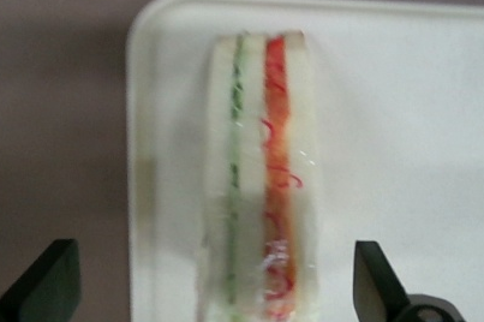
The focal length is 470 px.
For the tool tip to get to the sandwich, move it 15 millimetres to the right, 3 millimetres up and 37 millimetres forward.
